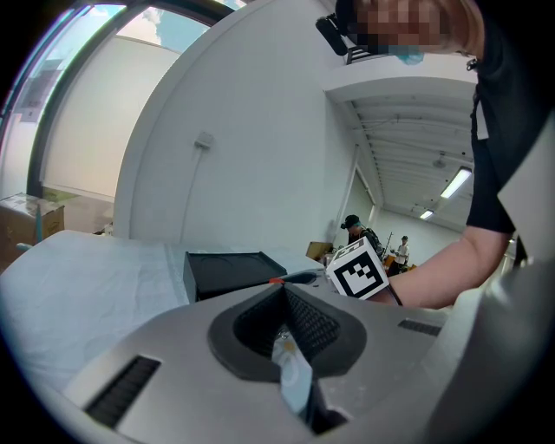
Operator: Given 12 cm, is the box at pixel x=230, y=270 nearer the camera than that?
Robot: No
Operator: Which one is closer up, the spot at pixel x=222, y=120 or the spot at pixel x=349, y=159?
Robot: The spot at pixel x=222, y=120
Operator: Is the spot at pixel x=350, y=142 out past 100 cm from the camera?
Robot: Yes
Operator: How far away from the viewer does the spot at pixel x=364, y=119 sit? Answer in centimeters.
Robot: 145.0 cm
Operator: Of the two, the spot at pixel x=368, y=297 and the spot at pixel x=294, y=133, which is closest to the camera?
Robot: The spot at pixel x=368, y=297
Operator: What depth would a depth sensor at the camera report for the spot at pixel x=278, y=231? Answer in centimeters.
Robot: 116.9 cm
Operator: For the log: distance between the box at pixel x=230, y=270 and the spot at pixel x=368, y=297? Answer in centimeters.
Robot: 28.9 cm
